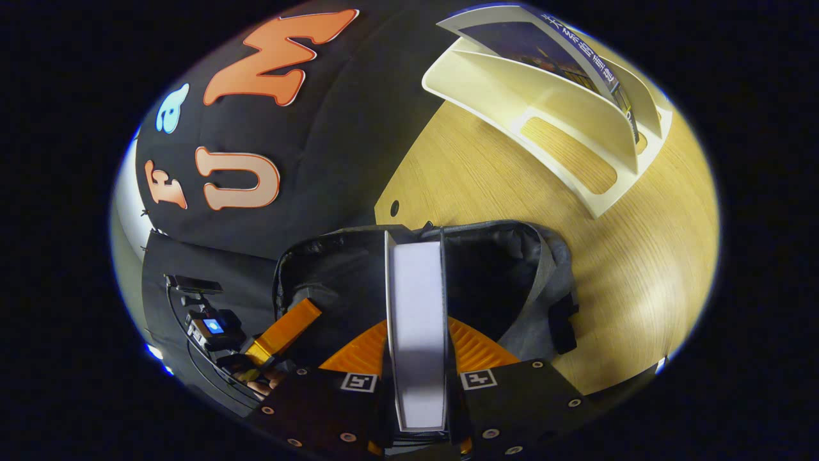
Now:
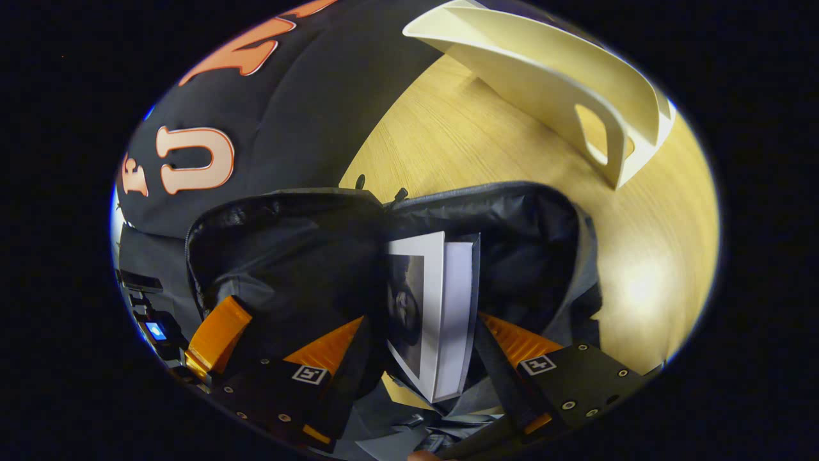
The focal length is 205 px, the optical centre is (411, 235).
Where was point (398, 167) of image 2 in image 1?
[427, 196]
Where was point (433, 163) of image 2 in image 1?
[456, 195]
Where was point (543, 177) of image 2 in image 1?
[538, 209]
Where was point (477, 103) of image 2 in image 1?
[489, 140]
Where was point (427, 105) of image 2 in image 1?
[449, 141]
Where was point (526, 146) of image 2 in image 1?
[528, 183]
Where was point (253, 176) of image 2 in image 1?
[297, 198]
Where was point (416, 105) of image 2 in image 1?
[440, 140]
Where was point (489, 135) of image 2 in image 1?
[499, 173]
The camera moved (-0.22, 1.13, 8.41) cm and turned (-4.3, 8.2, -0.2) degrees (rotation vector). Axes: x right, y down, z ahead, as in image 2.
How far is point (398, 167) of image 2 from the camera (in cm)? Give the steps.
Match in image 1: (427, 196)
Lens distortion: too large to triangulate
Estimated depth ≈ 39.3 cm
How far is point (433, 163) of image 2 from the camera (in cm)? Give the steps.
Match in image 1: (456, 195)
Lens distortion: too large to triangulate
Estimated depth ≈ 31.7 cm
